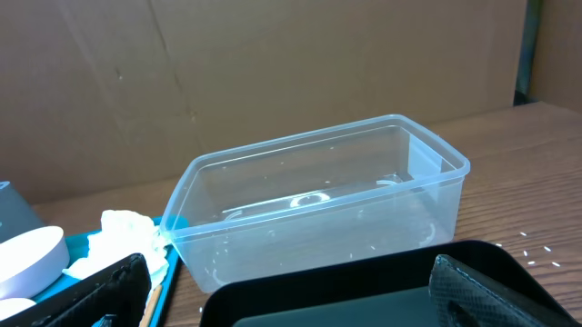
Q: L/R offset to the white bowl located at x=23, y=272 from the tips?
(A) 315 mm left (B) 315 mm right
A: A
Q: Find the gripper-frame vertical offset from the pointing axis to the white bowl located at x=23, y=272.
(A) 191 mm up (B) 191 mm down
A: B
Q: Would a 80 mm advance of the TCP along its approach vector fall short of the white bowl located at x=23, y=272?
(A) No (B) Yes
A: B
